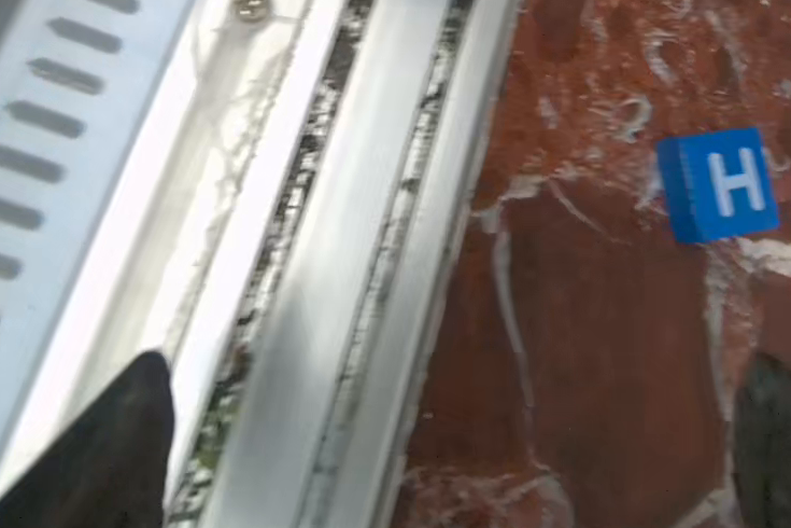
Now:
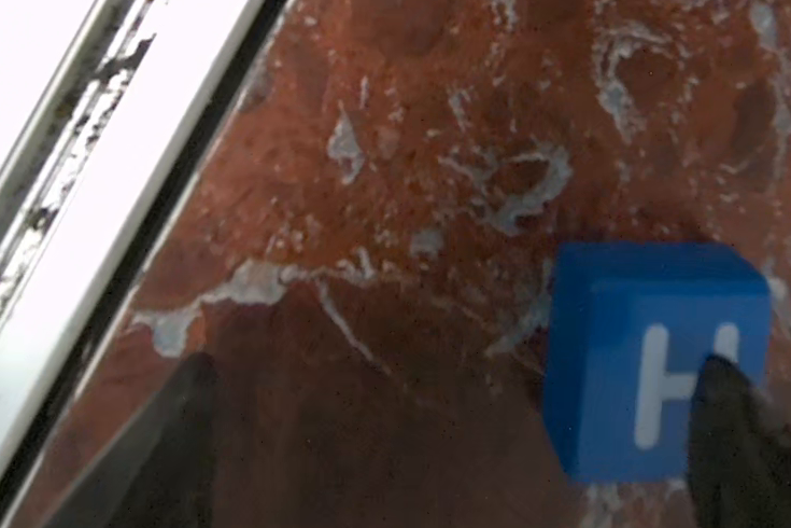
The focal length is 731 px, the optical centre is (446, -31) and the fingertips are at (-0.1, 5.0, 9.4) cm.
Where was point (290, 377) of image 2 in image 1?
[549, 235]
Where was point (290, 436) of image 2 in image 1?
[556, 268]
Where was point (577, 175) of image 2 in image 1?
[653, 107]
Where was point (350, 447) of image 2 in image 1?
[586, 270]
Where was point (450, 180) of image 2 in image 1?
[597, 119]
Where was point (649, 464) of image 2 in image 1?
[732, 224]
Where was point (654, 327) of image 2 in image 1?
[712, 154]
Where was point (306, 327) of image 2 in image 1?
[550, 206]
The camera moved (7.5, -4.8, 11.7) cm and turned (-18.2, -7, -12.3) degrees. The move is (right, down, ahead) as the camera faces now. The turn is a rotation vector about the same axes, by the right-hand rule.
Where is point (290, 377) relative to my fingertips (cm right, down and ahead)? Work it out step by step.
Match in image 1: (549, 235)
Lens distortion: small
Without the rotation = (549, 235) rotated by (18.2, 7, 12.3) degrees = (600, 20)
Disparity in y = 20 − 377 = -357 px
Pixels from centre = 20 − (-31) = 51 px
Depth = (focal length × move down − pixels from centre × move ahead) ÷ disparity = (731 × (-4.8) − 51 × 11.7) ÷ (-357) = (-3508.8 − 596.7) ÷ (-357) = -4105.5 ÷ (-357) = 11.5 cm
Right of the camera ≈ -2.4 cm
Down from the camera ≈ 6.0 cm
From the fingertips = (right, down, depth) − fingertips = (-2.4, 6.0, 11.5) − (-0.1, 5.0, 9.4) = (-2.3, 1.0, 2.1) cm
Between the fingers? maybe
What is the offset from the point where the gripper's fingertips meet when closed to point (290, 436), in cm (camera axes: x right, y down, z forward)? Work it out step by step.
Match in image 1: (556, 268)
Lens distortion: small
Without the rotation = (556, 268) rotated by (18.2, 7, 12.3) degrees = (598, 50)
Disparity in y = 50 − 436 = -386 px
Pixels from centre = 50 − (-31) = 81 px
Depth = (focal length × move down − pixels from centre × move ahead) ÷ disparity = (731 × (-4.8) − 81 × 11.7) ÷ (-386) = (-3508.8 − 947.7) ÷ (-386) = -4456.5 ÷ (-386) = 11.5 cm
Right of the camera ≈ -2.5 cm
Down from the camera ≈ 6.8 cm
From the fingertips = (right, down, depth) − fingertips = (-2.5, 6.8, 11.5) − (-0.1, 5.0, 9.4) = (-2.4, 1.8, 2.1) cm
Between the fingers? no
